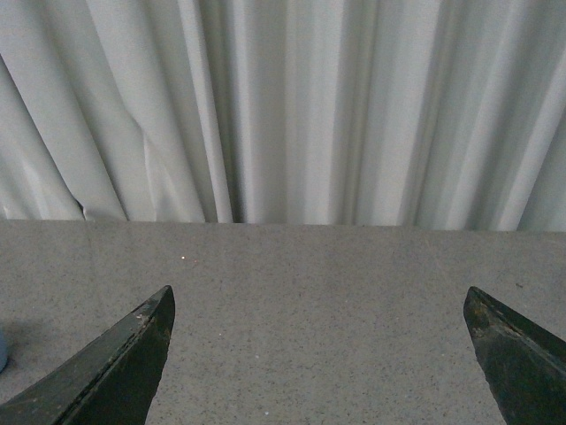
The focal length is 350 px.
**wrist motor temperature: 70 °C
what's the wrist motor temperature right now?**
70 °C

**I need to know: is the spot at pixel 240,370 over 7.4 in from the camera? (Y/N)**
Y

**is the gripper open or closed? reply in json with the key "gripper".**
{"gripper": "open"}

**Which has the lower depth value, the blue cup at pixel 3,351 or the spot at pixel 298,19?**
the blue cup at pixel 3,351

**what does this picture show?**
a mostly bare grey-brown surface in front of a pale grey curtain, with two dark gripper fingers at the bottom corners and a bit of a bluish object at the left edge.

